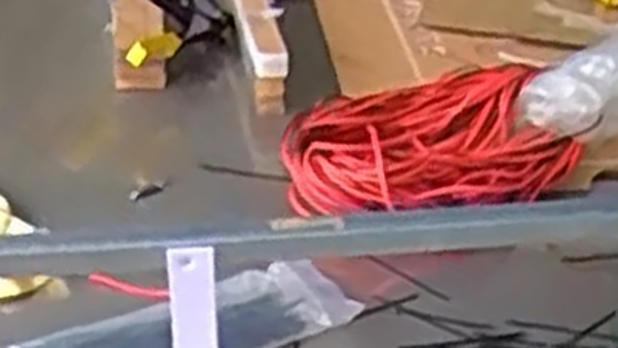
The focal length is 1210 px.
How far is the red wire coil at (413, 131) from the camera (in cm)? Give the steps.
Endpoints: (285, 173), (582, 143)
Real size ≈ 28.3 cm
Apparent size = sqrt((582 - 285)^2 + (173 - 143)^2) = 299 px
Depth = focal length * real size / apparent size = 1210 * 28.3 / 299 = 114.5 cm
